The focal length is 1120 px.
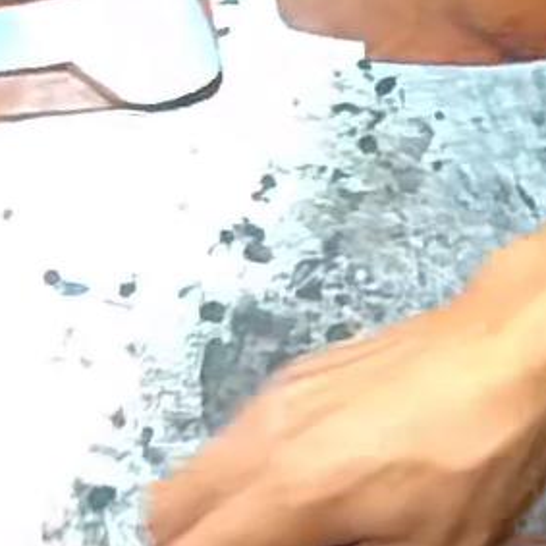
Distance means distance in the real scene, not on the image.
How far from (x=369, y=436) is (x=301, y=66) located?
260 mm

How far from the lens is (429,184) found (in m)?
0.485

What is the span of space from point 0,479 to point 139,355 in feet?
0.227

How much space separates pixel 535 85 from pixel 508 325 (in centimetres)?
23.1

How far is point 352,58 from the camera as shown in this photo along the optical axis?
51.9 centimetres

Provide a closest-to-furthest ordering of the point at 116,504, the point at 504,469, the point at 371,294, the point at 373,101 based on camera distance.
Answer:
the point at 504,469 → the point at 116,504 → the point at 371,294 → the point at 373,101

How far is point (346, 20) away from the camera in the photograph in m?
0.535

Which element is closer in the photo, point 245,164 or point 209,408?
point 209,408

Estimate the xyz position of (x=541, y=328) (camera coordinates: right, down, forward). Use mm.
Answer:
(73, 15, 304)

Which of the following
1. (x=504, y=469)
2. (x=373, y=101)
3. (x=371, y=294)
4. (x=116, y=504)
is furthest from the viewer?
(x=373, y=101)

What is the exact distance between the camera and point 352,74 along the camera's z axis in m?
0.515

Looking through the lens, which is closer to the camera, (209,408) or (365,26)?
(209,408)

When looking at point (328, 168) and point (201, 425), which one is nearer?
point (201, 425)

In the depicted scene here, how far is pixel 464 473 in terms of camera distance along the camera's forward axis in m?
0.290

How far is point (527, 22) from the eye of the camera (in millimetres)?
528

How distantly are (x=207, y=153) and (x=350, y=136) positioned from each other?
0.064m

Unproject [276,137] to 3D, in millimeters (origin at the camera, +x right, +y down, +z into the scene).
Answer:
(2, -60, 498)

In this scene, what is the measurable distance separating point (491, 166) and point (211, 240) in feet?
0.415

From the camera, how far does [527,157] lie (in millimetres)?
491

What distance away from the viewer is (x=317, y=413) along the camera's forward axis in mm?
306

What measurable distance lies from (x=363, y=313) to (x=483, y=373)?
0.155m

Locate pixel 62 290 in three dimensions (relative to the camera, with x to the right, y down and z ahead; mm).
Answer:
(-85, 7, 459)

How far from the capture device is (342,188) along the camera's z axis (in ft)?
1.595
